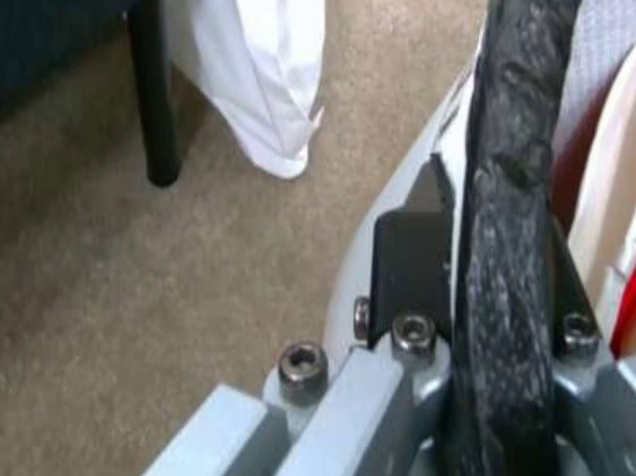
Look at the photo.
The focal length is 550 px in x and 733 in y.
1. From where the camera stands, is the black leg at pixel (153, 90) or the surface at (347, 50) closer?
The black leg at pixel (153, 90)
